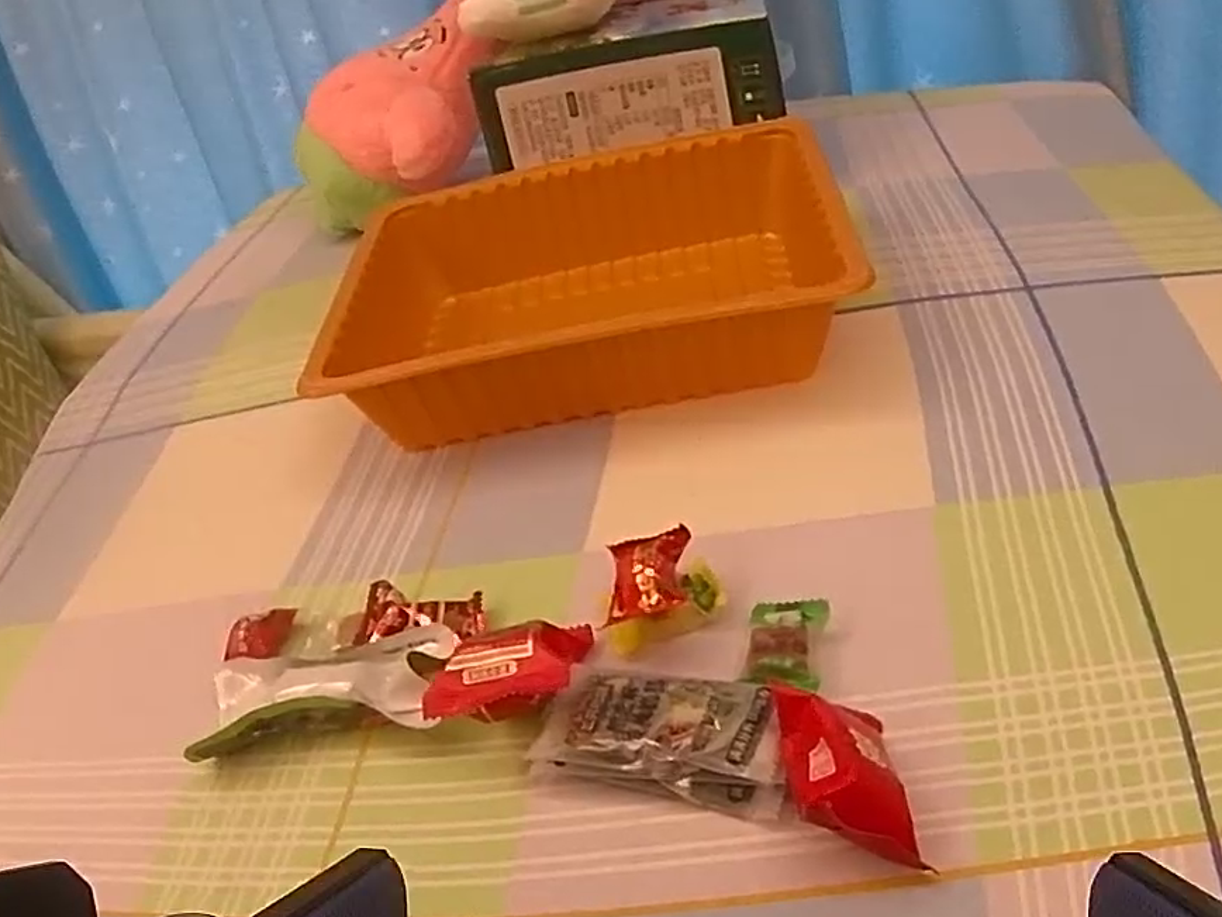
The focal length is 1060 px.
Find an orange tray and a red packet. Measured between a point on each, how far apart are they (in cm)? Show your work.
Orange tray: at (668, 272), depth ≈ 60.4 cm
Red packet: at (839, 775), depth ≈ 30.0 cm
Gap in the image plane ≈ 25.8 cm
Depth gap = 60.4 − 30.0 = 30.4 cm
Total distance = √(gap in the image plane² + depth gap²) = √(25.8² + 30.4²) = 39.9 cm
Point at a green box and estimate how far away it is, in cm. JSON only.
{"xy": [660, 69], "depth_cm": 62.2}
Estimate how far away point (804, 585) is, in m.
0.405
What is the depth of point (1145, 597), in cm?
37.1
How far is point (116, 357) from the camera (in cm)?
68.9
